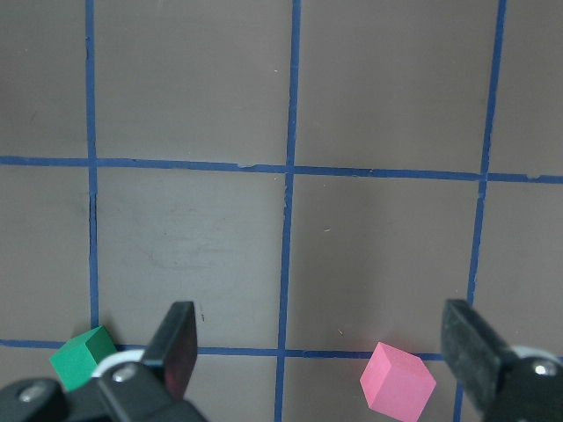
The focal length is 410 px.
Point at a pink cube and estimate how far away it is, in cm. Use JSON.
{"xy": [398, 382], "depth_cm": 47.3}
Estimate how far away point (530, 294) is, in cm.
52.7
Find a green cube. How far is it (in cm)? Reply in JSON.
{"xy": [75, 360], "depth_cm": 47.1}
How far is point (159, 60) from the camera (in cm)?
47.9
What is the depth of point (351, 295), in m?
0.522
